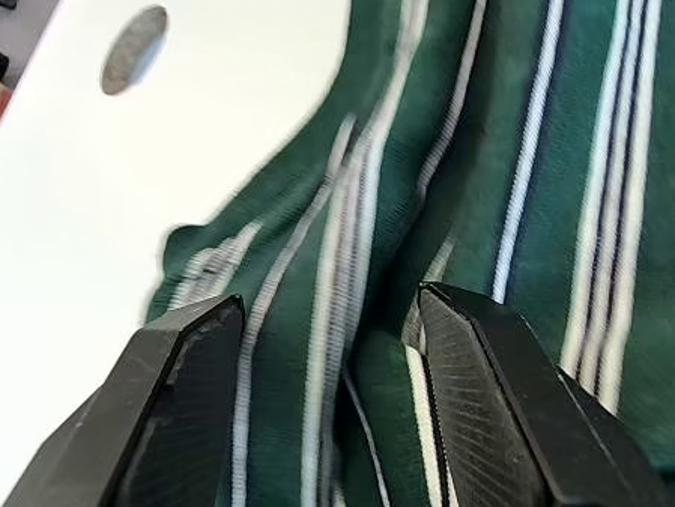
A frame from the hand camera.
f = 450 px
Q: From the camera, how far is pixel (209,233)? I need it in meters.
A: 0.163 meters
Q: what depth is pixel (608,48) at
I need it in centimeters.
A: 11.1 centimeters
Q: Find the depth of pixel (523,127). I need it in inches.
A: 4.3 inches
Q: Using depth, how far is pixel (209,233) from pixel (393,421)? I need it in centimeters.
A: 9.8 centimeters
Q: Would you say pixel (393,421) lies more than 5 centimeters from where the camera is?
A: Yes
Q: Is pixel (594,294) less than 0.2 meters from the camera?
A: Yes
